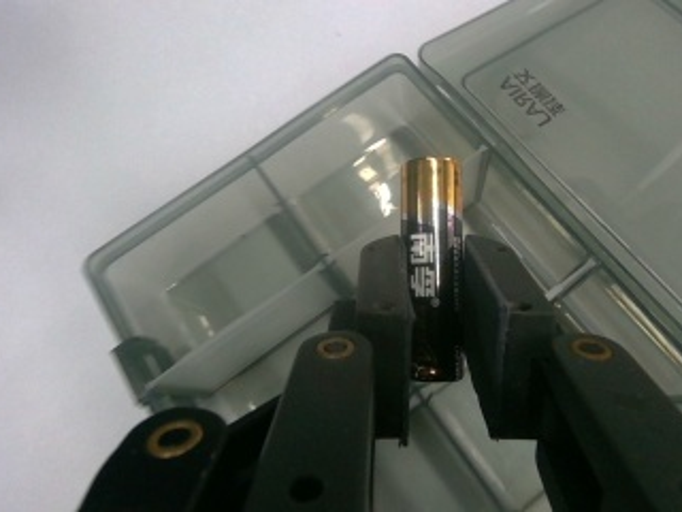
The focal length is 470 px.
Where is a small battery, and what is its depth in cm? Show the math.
Position in the image: (431, 180)
Edge pixels: (431, 158), (431, 380)
Apparent size = 380 - 158 = 222 px
True size ≈ 4.5 cm
Distance from the camera = focal length · true size / apparent size = 470 · 4.5 / 222 = 9.5 cm
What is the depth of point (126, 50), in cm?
22.8
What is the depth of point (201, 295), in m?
0.184
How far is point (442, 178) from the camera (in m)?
0.096
